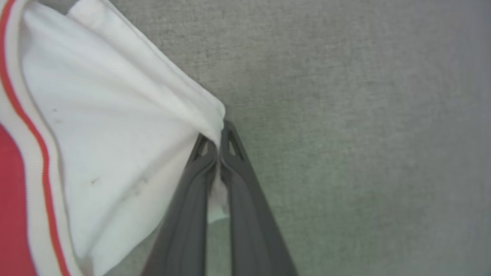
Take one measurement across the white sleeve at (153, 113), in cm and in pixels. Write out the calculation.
True size ≈ 8.1 cm
Endpoints: (56, 142), (214, 96)
Size in the image = √((214 − 56)² + (142 − 96)²) = 165 px
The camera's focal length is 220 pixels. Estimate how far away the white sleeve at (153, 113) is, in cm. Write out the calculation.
Distance = focal length × true size / size in the image = 220 × 8.1 / 165 = 10.8 cm
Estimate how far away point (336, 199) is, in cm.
11.1
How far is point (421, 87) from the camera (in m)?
0.118
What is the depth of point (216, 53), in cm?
11.0
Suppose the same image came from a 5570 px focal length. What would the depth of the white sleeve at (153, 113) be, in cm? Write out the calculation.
Distance = focal length × true size / size in the image = 5570 × 8.1 / 165 = 273.4 cm
